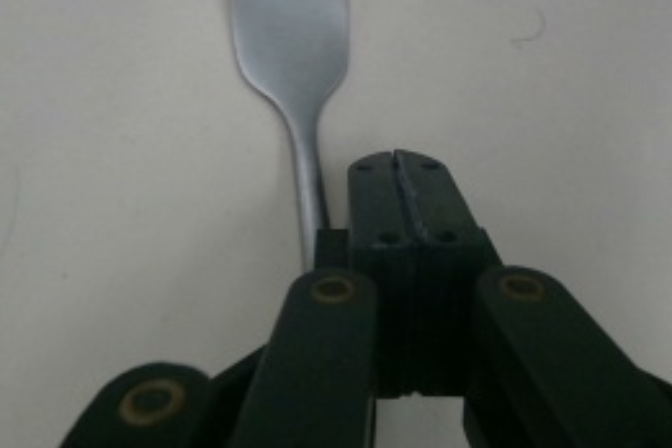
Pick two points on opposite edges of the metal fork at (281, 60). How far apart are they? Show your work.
Real span: about 2.4 cm
Opposite edges: (235, 60), (348, 60)
Span in the image = 348 - 235 = 113 px
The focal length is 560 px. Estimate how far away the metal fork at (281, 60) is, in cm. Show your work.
Distance = focal length * real span / span in the image = 560 * 2.4 / 113 = 11.9 cm
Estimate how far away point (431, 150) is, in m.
0.121
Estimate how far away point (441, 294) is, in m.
0.076
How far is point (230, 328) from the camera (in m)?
0.105
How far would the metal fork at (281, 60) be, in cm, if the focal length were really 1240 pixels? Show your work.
Distance = focal length * real span / span in the image = 1240 * 2.4 / 113 = 26.3 cm
